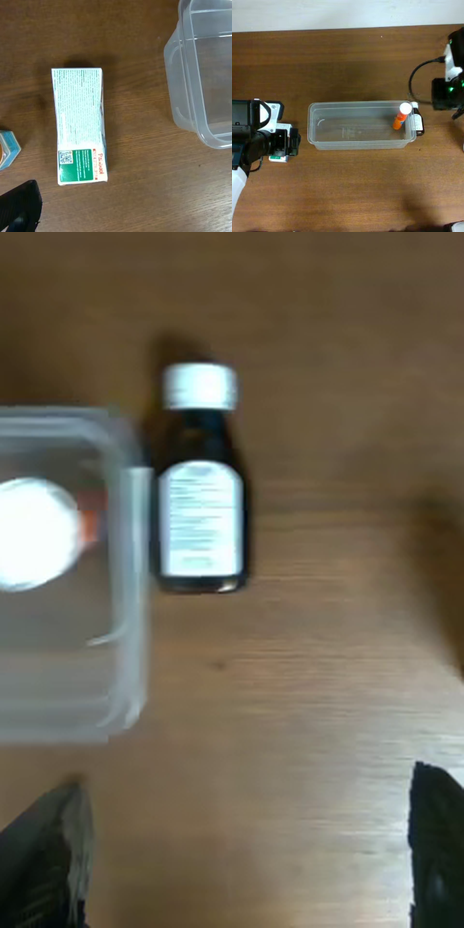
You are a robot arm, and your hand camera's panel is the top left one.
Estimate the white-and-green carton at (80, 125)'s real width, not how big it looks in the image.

4.7 cm

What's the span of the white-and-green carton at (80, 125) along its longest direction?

11.9 cm

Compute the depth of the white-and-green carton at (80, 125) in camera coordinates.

21.4 cm

